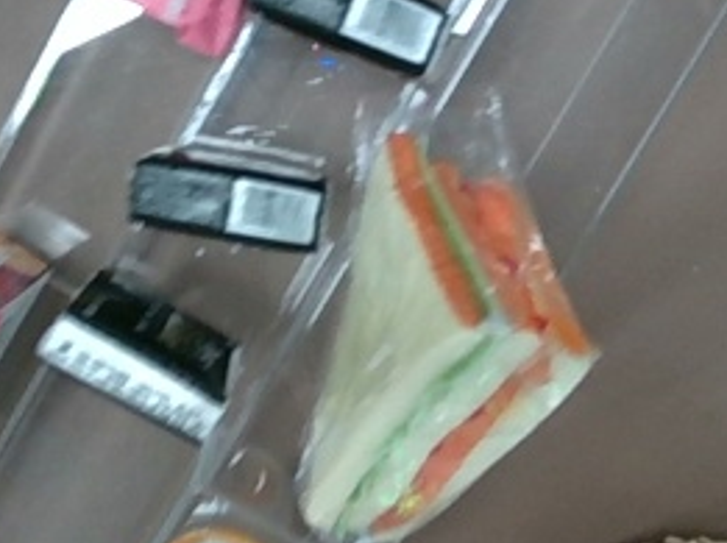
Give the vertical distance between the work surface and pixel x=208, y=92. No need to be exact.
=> 0 mm
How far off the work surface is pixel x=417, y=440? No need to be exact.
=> 219 mm
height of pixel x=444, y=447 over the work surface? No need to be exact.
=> 214 mm
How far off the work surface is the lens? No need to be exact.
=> 545 mm
